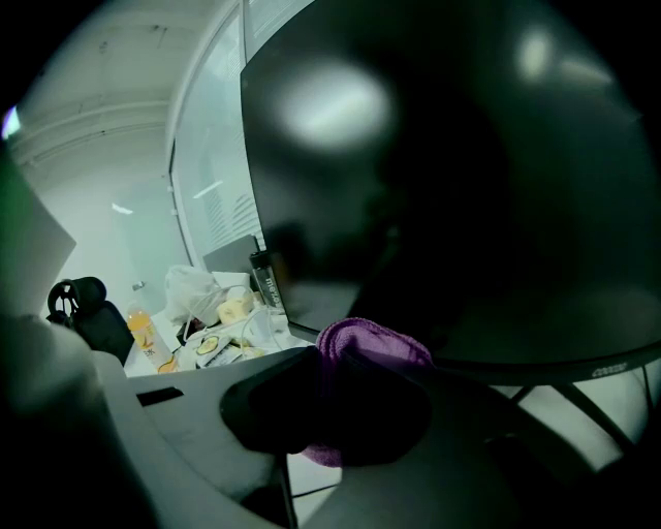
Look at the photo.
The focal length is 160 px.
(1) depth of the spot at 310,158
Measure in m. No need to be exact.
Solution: 0.10 meters.
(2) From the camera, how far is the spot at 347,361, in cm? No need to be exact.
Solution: 9 centimeters.
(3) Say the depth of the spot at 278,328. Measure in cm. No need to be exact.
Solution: 32 centimeters.
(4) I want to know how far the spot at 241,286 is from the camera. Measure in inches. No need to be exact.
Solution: 18 inches.
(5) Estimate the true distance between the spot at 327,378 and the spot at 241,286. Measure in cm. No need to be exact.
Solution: 47 centimeters.
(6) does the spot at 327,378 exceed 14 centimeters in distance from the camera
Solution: No.
